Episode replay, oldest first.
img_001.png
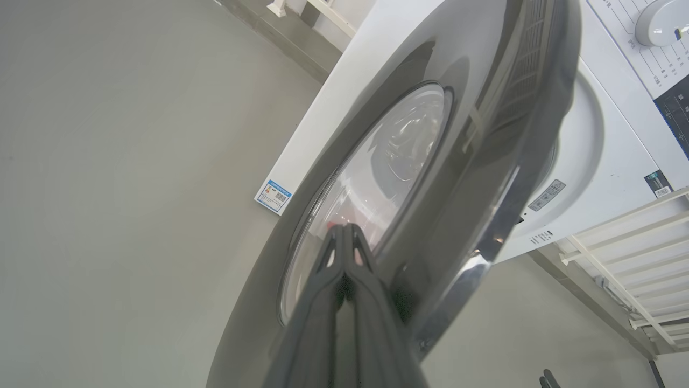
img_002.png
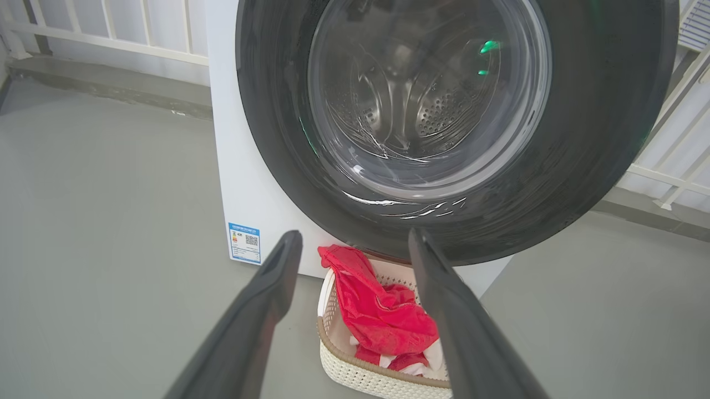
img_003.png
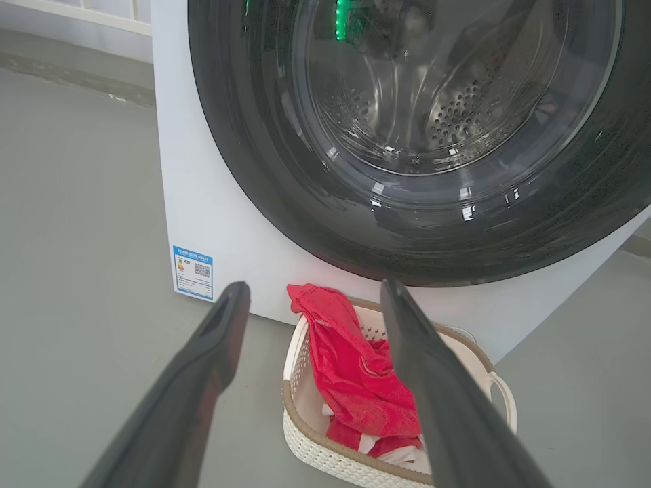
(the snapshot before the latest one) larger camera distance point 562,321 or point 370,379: point 562,321
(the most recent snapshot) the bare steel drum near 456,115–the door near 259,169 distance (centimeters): 22.1
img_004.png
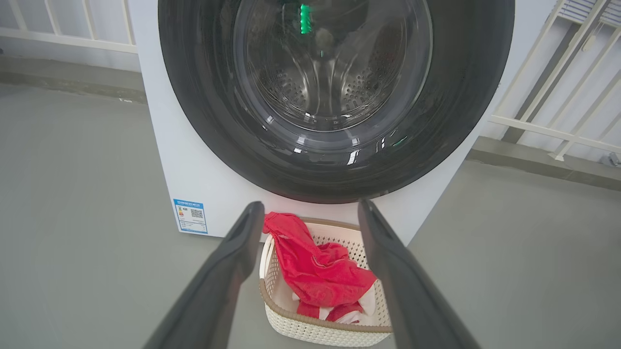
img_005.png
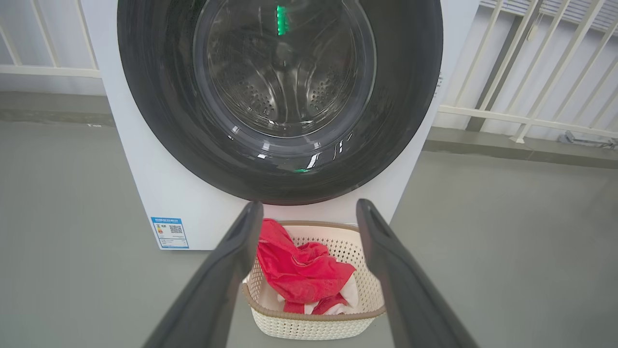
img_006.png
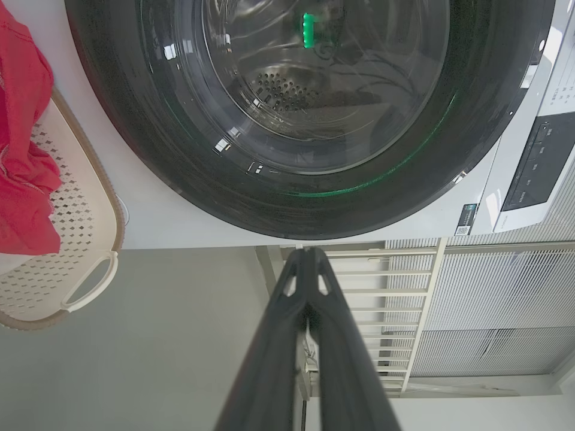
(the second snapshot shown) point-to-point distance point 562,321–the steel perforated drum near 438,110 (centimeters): 63.8
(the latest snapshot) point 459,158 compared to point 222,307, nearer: point 459,158
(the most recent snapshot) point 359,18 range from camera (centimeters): 30.9
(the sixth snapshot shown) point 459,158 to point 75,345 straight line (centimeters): 66.8
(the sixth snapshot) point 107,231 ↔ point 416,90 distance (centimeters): 46.3
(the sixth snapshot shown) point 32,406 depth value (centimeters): 44.2
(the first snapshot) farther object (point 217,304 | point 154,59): point 154,59
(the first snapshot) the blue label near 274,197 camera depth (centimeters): 63.1
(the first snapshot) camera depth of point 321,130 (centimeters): 49.4
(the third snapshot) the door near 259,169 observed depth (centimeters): 36.5
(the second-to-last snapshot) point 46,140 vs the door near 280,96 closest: door near 280,96
